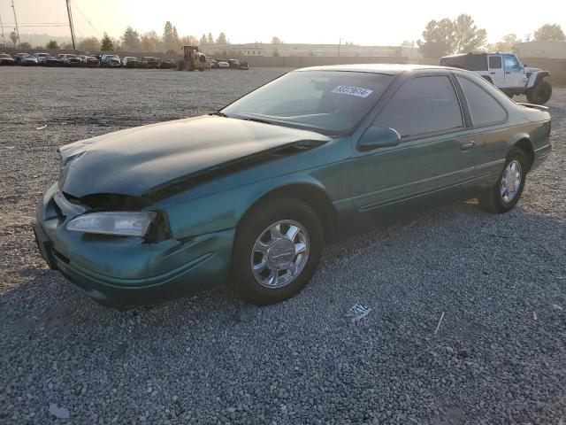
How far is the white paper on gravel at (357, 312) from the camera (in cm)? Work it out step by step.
Endpoints: (351, 321), (366, 306)
Actual size ≈ 14.1 cm
Apparent size = √((366 − 351)² + (321 − 306)²) = 21 px
Focal length ≈ 450 px
Depth = focal length × actual size ÷ apparent size = 450 × 14.1 ÷ 21 = 302.1 cm
